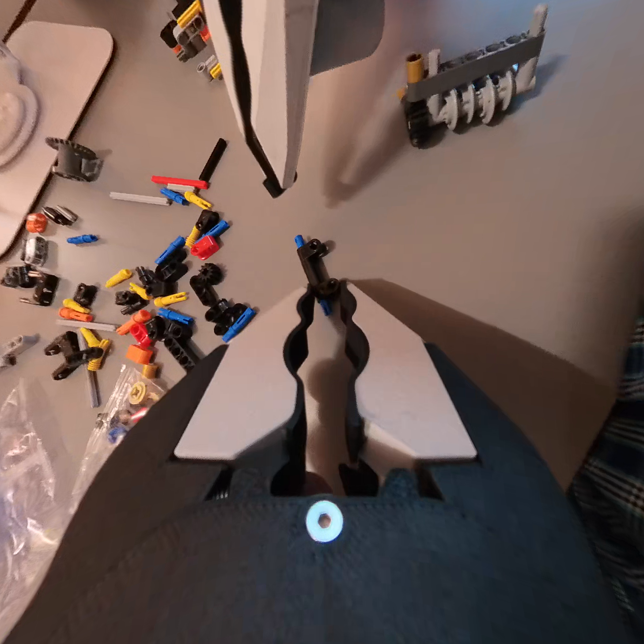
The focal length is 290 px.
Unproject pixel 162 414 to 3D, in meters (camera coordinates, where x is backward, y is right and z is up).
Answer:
(-0.073, -0.039, -0.023)

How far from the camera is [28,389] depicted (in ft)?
0.699

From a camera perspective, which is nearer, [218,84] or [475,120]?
[475,120]

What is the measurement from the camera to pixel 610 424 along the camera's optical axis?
111mm

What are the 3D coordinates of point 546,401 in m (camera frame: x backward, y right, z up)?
(-0.120, 0.093, -0.033)

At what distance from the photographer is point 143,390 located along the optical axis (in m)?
0.170

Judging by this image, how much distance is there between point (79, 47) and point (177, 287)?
26.6 cm

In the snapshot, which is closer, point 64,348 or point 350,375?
point 350,375

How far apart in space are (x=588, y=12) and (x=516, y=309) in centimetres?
15.2

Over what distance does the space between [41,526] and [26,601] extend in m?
0.042

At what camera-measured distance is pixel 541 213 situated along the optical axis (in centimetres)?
13.2

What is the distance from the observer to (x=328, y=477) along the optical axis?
14.2 cm

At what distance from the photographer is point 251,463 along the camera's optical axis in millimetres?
66

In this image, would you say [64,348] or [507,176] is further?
[64,348]

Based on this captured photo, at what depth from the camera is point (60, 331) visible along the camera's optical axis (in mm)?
213

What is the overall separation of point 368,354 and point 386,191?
10.6 centimetres

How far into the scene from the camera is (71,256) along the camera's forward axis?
0.225 m
